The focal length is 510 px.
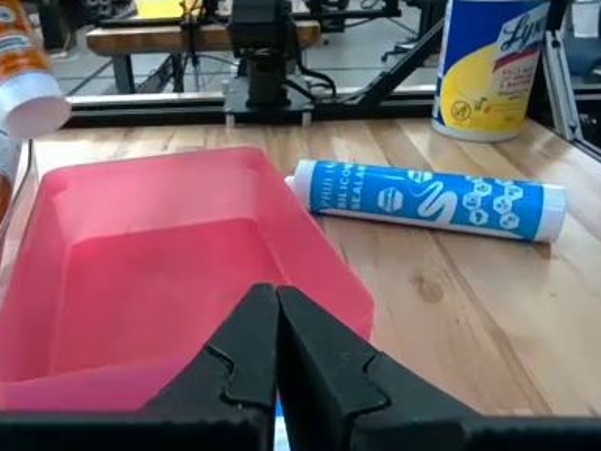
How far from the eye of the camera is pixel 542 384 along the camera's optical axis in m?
0.31

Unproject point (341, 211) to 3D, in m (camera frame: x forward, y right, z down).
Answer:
(0.472, 0.035, -0.013)

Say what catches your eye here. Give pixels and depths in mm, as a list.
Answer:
- blue tubes (430, 203): 444 mm
- Lysol canister (495, 39): 607 mm

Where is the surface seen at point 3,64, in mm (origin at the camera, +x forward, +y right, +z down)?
(308, -194, -105)

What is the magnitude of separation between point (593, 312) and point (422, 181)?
0.517ft

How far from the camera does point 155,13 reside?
188.6cm

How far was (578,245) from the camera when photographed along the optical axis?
0.45m

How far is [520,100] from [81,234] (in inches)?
21.02

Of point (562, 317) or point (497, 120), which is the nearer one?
point (562, 317)

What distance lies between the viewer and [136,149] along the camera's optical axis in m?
0.65

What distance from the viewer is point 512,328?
1.157 ft

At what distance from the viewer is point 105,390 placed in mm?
219

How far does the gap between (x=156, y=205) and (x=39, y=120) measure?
0.14m

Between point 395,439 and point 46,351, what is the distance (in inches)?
12.31

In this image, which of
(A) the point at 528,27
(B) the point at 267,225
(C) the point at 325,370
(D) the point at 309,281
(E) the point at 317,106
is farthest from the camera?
(E) the point at 317,106

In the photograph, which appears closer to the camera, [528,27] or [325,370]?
[325,370]

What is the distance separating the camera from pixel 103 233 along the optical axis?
44.1 cm

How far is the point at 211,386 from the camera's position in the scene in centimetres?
6.3
